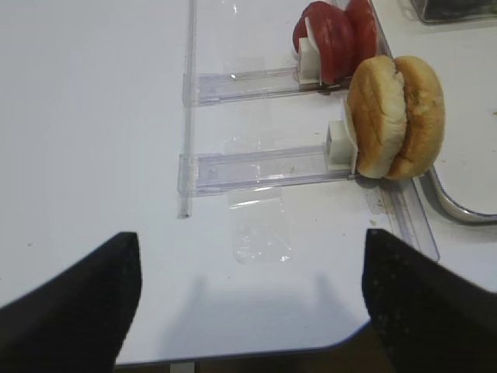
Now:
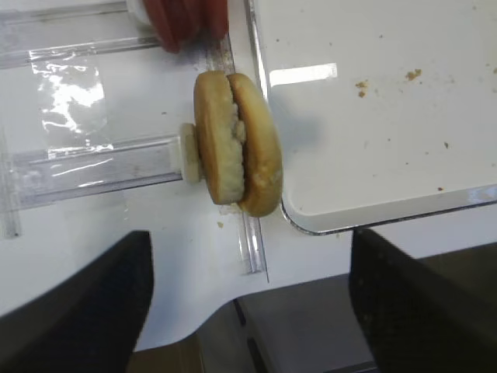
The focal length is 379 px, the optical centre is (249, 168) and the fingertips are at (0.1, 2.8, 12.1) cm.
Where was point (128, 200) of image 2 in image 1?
[284, 196]
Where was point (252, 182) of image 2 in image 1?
[414, 117]
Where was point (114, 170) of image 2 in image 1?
[274, 170]
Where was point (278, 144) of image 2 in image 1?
[436, 77]
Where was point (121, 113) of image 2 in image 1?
[282, 132]
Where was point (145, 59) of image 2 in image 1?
[304, 101]
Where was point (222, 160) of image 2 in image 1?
[385, 92]
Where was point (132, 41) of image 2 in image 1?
[295, 88]
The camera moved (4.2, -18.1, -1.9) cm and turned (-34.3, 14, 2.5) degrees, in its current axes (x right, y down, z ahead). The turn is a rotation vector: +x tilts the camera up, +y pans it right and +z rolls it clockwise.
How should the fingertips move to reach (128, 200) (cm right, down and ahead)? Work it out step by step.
Match in image 1: (284, 196)
Lens distortion: small
Without the rotation = (284, 196) rotated by (34.3, -14, -2.5) degrees = (182, -53)
Parallax in y = -53 - 200 = -253 px
Pixels from centre = -53 - 168 = -221 px
Depth = (focal length × move down - pixels from centre × move ahead) / parallax = (379 × (-18.1) - (-221) × (-1.9)) / (-253) = (-6859.9 - 419.9) / (-253) = -7279.8 / (-253) = 28.8 cm
Right of the camera = (x - centre x) × depth / focal length = (128 - 249) × 28.8 / 379 = -9.2 cm
Down from the camera = (y - centre y) × depth / focal length = (200 - 168) × 28.8 / 379 = 2.4 cm
Offset = (right, down, depth) - fingertips = (-9.2, 2.4, 28.8) - (0.1, 2.8, 12.1) = (-9.3, -0.4, 16.7) cm
Between the fingers? no
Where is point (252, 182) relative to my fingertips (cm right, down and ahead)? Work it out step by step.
Match in image 1: (414, 117)
Lens distortion: small
Without the rotation = (414, 117) rotated by (34.3, -14, -2.5) degrees = (335, -163)
Parallax in y = -163 - 182 = -345 px
Pixels from centre = -163 - 168 = -331 px
Depth = (focal length × move down - pixels from centre × move ahead) / parallax = (379 × (-18.1) - (-331) × (-1.9)) / (-345) = (-6859.9 - 628.9) / (-345) = -7488.8 / (-345) = 21.7 cm
Right of the camera = (x - centre x) × depth / focal length = (252 - 249) × 21.7 / 379 = 0.2 cm
Down from the camera = (y - centre y) × depth / focal length = (182 - 168) × 21.7 / 379 = 0.8 cm
Offset = (right, down, depth) - fingertips = (0.2, 0.8, 21.7) - (0.1, 2.8, 12.1) = (0.1, -2.0, 9.6) cm
Between the fingers? no
